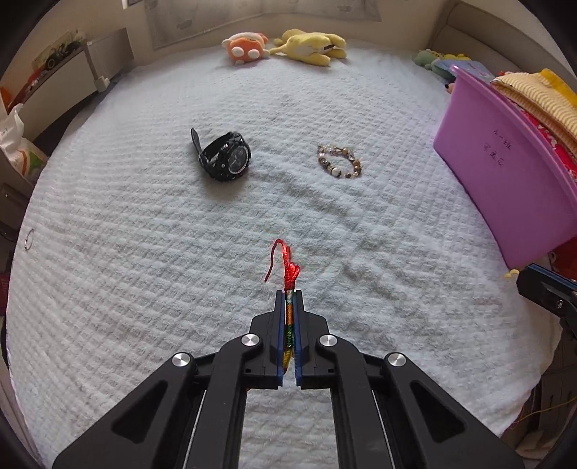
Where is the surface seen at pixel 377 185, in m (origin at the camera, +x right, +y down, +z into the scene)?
(0.121, -0.077, 0.281)

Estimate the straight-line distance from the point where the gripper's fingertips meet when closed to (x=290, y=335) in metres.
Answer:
0.03

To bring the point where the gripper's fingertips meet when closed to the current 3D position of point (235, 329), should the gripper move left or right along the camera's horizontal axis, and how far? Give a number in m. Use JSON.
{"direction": "left", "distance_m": 0.050}

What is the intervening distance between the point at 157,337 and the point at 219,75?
610 millimetres

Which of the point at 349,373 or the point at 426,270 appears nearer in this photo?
the point at 349,373

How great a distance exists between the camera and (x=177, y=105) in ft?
1.24

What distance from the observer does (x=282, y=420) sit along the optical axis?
154 millimetres

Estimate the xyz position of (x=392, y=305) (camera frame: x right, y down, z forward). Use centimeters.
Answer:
(10.9, 6.7, 20.9)

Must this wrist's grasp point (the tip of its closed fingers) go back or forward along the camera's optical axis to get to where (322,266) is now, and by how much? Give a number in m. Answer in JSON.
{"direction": "forward", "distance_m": 0.095}

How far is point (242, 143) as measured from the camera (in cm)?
25.8

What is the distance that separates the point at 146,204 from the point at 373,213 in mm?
303

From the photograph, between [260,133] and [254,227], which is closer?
[254,227]

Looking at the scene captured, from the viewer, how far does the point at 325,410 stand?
0.522ft

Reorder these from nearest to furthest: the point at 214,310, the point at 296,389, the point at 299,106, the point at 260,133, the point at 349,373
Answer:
the point at 349,373 → the point at 296,389 → the point at 214,310 → the point at 260,133 → the point at 299,106

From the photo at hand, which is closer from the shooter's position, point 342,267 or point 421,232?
point 342,267

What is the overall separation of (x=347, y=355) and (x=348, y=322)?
139mm

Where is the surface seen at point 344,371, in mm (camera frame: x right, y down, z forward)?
(18, 43, 62)

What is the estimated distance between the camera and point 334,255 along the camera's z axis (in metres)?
0.23

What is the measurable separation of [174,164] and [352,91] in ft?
1.41

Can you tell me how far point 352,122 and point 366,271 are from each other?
0.28 meters

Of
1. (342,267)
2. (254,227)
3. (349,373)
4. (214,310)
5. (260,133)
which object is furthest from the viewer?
(260,133)

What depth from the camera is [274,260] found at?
0.23 metres

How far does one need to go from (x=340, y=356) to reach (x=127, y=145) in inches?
18.68

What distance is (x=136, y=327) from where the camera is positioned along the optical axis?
0.605ft

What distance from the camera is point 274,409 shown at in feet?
0.52

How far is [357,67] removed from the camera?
53.4 centimetres

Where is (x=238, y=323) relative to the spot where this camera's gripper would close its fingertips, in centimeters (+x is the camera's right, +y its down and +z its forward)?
(-4.8, 4.2, 6.6)
